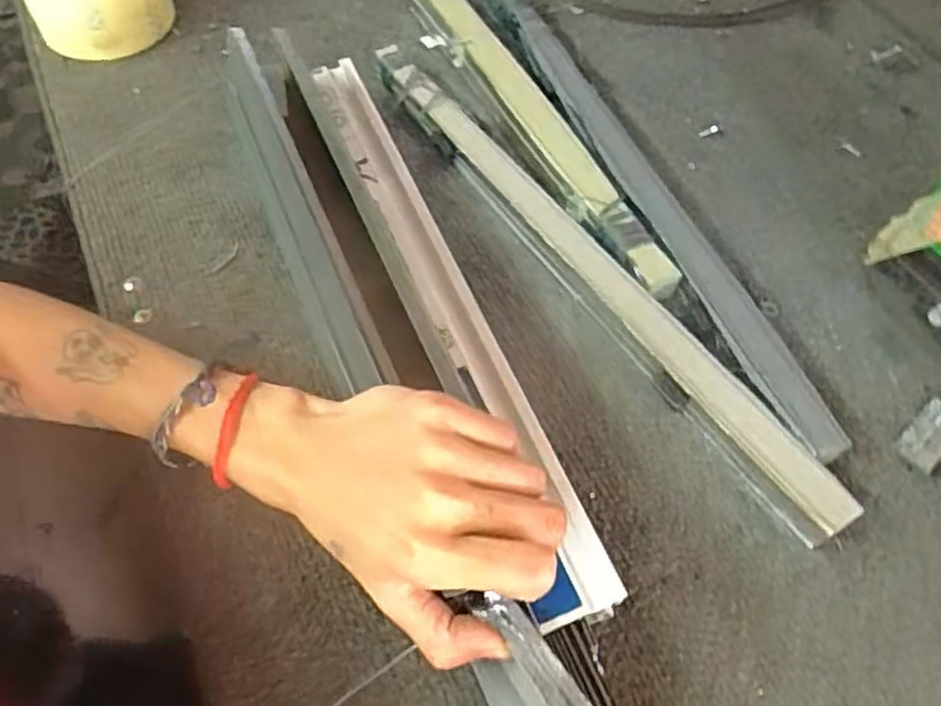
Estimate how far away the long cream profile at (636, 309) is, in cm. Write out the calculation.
Edge pixels: (380, 68), (840, 532)
Physical span ≈ 37.8 cm
Span in the image = √((840 - 380)² + (532 - 68)²) = 653 px
Focal length ≈ 740 px
Depth = focal length × physical span / span in the image = 740 × 37.8 / 653 = 42.8 cm
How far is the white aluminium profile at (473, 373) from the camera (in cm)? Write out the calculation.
Edge pixels: (313, 70), (587, 619)
Physical span ≈ 32.1 cm
Span in the image = √((587 - 313)² + (619 - 70)²) = 614 px
Depth = focal length × physical span / span in the image = 740 × 32.1 / 614 = 38.7 cm
